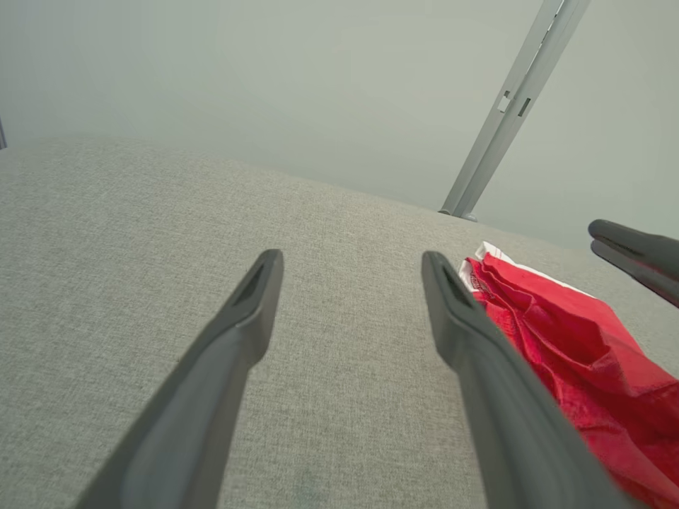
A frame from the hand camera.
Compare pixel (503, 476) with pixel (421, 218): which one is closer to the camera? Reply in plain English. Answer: From the camera's viewpoint, the closer of pixel (503, 476) and pixel (421, 218) is pixel (503, 476).
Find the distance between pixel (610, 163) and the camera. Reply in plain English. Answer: Measured from the camera, pixel (610, 163) is 0.696 m away.
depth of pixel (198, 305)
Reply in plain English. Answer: Measured from the camera, pixel (198, 305) is 0.228 m away.
